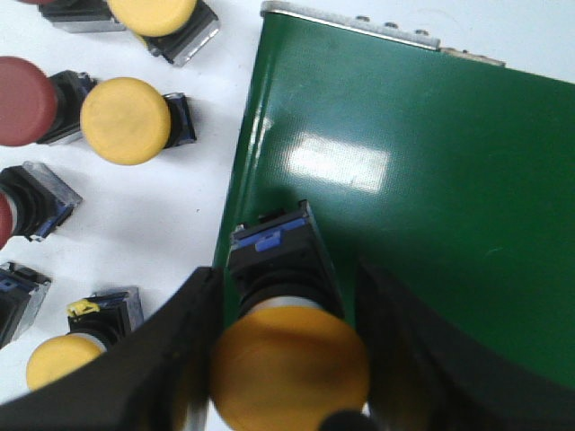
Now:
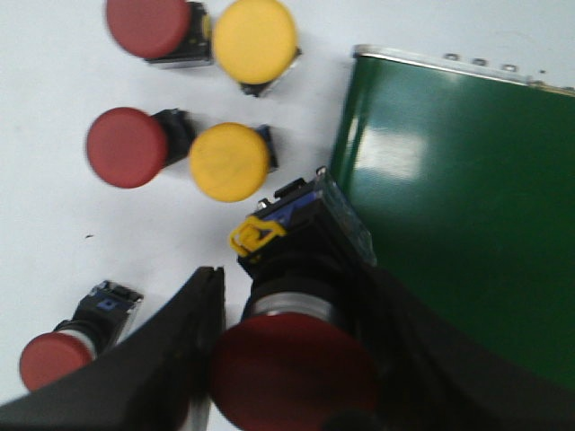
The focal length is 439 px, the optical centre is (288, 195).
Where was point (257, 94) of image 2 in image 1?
[171, 60]
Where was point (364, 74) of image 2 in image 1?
[272, 33]
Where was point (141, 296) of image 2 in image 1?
[49, 279]
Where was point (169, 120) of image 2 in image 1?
[70, 81]
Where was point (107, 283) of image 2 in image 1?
[11, 264]
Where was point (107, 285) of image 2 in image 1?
[11, 267]
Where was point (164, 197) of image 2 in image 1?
[74, 171]
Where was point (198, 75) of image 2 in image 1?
[111, 41]
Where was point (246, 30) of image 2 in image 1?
out of view
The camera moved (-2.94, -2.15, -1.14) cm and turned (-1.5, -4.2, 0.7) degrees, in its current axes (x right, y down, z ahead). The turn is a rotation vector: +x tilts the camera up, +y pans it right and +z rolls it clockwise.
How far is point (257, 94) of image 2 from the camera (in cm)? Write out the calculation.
Same point in image 1: (171, 60)
Lens distortion: small
With the camera's turn undone = (171, 60) rotated by (1.5, 4.2, -0.7) degrees = (202, 51)
Shift in x = 202 - 257 = -55 px
Pixels from centre = 202 - 288 = -86 px
Depth = (focal length · move right - pixels from centre · move ahead) / shift = (439 · (-2.94) - (-86) · (-1.14)) / (-55) = (-1290.66 - 98.04) / (-55) = -1388.7 / (-55) = 25.2 cm
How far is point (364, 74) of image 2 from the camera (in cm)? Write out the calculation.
Same point in image 1: (272, 33)
Lens distortion: small
With the camera's turn undone = (272, 33) rotated by (1.5, 4.2, -0.7) degrees = (302, 20)
Shift in x = 302 - 364 = -62 px
Pixels from centre = 302 - 288 = 14 px
Depth = (focal length · move right - pixels from centre · move ahead) / shift = (439 · (-2.94) - 14 · (-1.14)) / (-62) = (-1290.66 - (-15.96)) / (-62) = -1274.7 / (-62) = 20.6 cm
